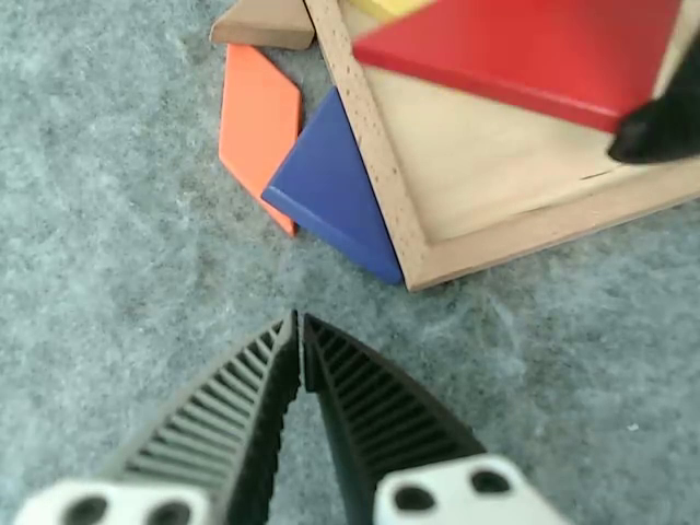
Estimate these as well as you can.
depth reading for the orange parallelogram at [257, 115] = 15 cm
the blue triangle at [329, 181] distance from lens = 14 cm
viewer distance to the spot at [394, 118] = 14 cm
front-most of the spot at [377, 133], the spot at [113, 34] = The spot at [377, 133]
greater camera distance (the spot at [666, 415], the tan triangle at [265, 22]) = The tan triangle at [265, 22]
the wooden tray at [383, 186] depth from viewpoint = 13 cm
